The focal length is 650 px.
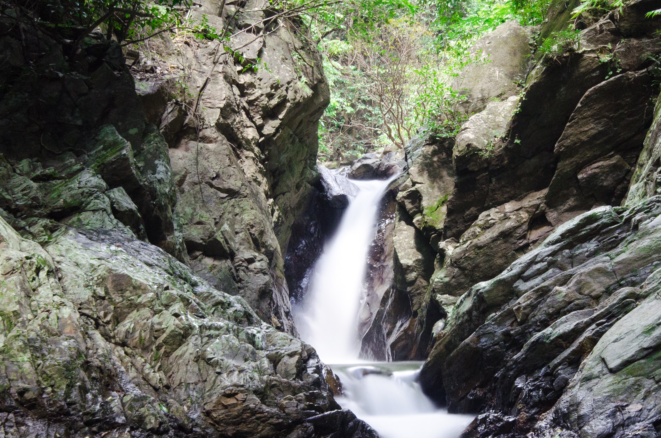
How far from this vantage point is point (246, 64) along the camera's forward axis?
16014 millimetres

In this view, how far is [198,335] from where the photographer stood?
8430 mm

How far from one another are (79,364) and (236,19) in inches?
494

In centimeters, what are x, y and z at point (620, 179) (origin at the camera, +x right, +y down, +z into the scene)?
(593, -77, 1340)

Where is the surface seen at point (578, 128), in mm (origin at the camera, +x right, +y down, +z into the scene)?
(5173, -1821, 13776)

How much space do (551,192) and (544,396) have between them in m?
6.89

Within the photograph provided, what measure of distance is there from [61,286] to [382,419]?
5.62 m

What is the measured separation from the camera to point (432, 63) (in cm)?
2735

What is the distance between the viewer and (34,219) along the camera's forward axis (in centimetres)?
988

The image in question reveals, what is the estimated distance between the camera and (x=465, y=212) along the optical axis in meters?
15.9

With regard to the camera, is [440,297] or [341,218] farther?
[341,218]

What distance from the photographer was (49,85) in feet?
38.2

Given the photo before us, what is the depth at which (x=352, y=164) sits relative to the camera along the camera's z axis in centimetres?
2639

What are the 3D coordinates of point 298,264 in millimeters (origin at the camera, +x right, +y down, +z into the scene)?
(-1009, 1488, 20198)

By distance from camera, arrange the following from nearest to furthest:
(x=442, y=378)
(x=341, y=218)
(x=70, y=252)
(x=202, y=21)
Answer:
(x=70, y=252)
(x=442, y=378)
(x=202, y=21)
(x=341, y=218)

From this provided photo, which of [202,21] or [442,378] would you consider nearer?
[442,378]

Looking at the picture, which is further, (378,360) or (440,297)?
(378,360)

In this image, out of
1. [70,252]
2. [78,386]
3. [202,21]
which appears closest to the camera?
[78,386]

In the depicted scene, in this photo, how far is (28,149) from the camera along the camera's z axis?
11.1 meters

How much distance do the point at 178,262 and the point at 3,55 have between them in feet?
15.3

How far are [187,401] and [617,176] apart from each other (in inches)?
392

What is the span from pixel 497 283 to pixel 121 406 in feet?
20.3

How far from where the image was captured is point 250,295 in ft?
46.7
